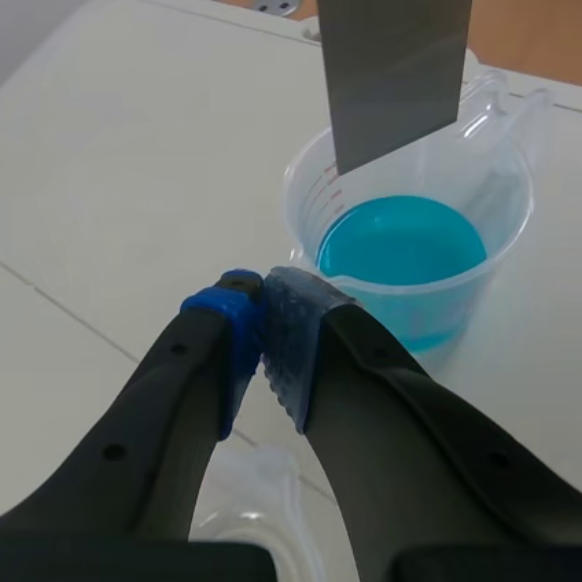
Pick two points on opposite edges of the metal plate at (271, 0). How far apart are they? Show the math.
Actual size ≈ 6.9 cm
Opposite edges: (254, 0), (301, 0)
Size in the image = 301 - 254 = 47 px
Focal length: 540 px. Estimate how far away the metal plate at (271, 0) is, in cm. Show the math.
Depth = focal length · actual size / size in the image = 540 · 6.9 / 47 = 79.3 cm
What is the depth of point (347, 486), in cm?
9.5
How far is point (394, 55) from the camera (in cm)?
15.8
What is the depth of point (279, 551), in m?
0.236
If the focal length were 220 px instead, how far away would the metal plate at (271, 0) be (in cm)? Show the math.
Depth = focal length · actual size / size in the image = 220 · 6.9 / 47 = 32.3 cm
